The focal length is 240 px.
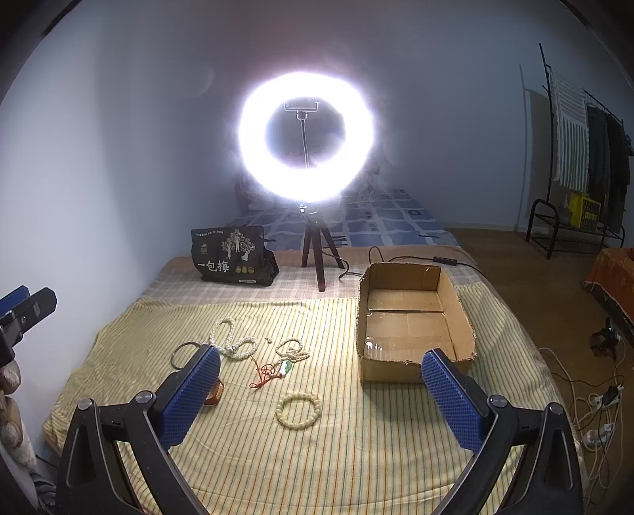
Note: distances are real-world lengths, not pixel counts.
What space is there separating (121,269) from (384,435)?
736mm

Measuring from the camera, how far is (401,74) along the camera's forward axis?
1.220 m

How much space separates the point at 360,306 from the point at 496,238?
181.3 cm

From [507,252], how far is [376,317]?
155.6 centimetres

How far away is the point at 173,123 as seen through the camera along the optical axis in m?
0.674

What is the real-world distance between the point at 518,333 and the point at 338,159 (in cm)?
50.9

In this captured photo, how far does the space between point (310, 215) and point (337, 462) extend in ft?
1.567

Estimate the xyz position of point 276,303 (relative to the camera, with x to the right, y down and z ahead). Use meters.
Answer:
(-0.091, 0.060, 0.516)

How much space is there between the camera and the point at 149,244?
64.9cm

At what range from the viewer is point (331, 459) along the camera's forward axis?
9.17 inches

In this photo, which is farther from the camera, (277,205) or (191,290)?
(277,205)

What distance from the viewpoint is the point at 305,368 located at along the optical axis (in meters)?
0.366

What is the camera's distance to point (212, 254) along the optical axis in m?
0.599

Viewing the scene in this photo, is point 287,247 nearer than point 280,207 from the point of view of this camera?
Yes

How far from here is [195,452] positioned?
0.771 ft

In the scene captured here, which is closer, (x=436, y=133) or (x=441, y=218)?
(x=436, y=133)

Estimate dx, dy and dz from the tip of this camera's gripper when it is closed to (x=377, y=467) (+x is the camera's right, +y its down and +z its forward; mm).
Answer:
(68, 189, 85)

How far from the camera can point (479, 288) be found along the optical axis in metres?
0.475

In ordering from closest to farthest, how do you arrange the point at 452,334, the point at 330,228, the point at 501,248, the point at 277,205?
1. the point at 452,334
2. the point at 330,228
3. the point at 277,205
4. the point at 501,248

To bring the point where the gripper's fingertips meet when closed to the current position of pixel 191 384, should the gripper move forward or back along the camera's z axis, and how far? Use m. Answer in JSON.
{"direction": "back", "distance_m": 0.053}

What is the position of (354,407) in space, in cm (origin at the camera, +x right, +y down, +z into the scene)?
(4.8, 18.1, 29.7)

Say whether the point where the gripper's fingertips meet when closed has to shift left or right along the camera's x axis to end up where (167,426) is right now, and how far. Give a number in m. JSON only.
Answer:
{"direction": "left", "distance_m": 0.050}

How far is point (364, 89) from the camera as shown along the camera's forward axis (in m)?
1.324

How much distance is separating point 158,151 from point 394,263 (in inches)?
33.01

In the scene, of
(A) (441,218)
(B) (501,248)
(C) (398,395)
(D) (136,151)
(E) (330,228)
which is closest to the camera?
(C) (398,395)

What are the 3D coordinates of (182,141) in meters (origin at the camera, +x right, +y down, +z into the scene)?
(-0.545, -0.535, 0.755)

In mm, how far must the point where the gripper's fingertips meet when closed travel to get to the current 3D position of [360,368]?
204
